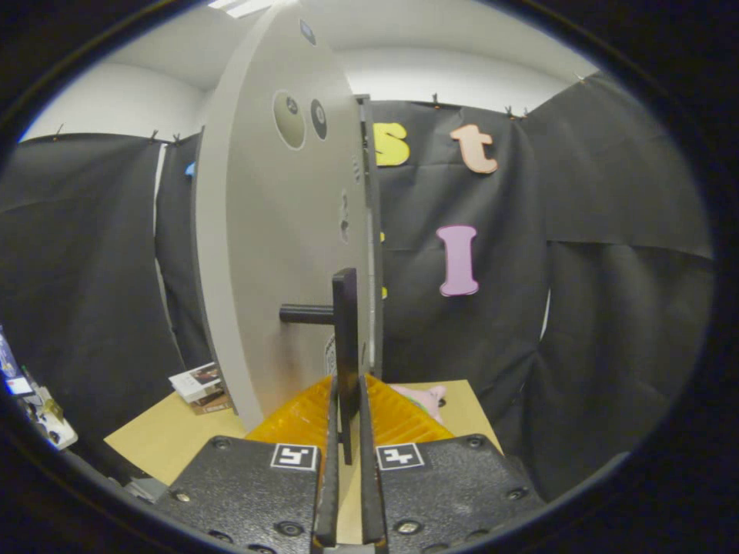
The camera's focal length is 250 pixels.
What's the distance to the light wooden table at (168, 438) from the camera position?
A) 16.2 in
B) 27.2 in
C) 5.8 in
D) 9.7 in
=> A
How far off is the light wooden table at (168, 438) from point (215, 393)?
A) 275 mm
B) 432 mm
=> A
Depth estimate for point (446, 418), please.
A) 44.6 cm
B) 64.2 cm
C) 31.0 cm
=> B
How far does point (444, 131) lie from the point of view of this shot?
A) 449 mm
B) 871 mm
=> B
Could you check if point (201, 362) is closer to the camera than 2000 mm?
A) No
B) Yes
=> B
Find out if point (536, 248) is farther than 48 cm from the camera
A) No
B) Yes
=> B
